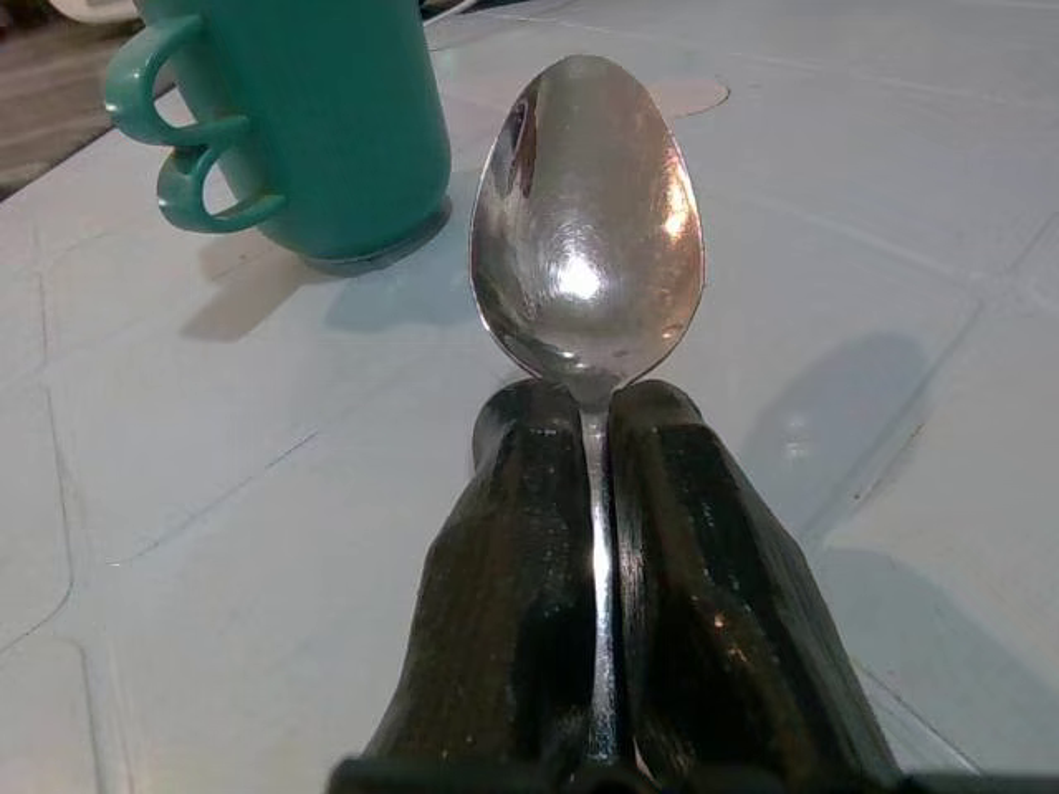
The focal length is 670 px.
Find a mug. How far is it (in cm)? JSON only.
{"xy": [315, 100], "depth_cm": 18.4}
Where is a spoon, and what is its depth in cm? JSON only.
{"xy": [586, 232], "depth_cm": 11.1}
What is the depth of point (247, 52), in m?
0.170
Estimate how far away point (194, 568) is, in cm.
13.3
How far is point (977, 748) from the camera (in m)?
0.086
